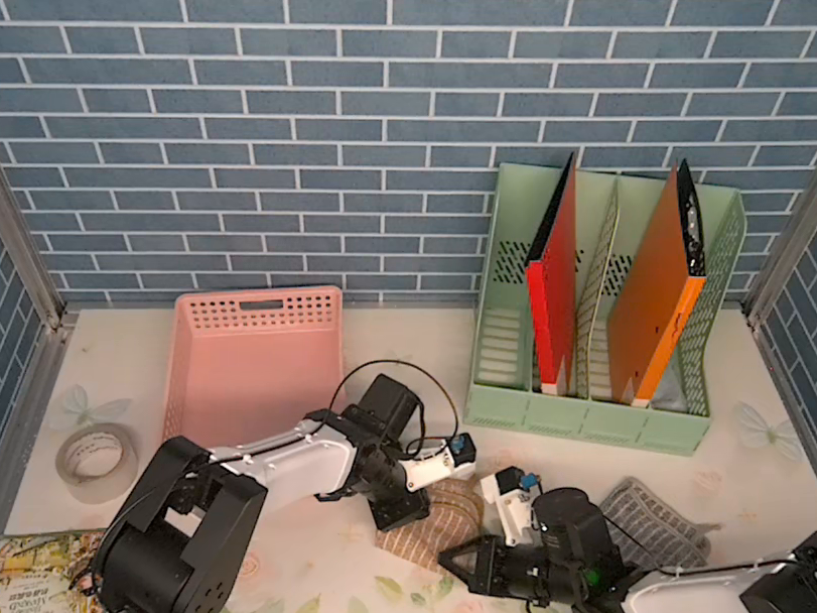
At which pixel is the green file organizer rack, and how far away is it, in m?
(613, 213), 1.051 m
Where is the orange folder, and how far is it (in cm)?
(653, 305), 86.5 cm
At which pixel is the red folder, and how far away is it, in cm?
(551, 264), 88.8 cm
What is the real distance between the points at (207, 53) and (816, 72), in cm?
78.2
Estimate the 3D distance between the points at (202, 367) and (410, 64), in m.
0.535
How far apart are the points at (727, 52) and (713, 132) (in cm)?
11.2
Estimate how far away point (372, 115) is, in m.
1.005
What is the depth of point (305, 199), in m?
1.105
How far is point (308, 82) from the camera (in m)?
0.965
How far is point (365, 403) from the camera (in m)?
0.823
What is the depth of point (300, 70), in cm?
95.1
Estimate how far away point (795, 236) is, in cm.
114.1
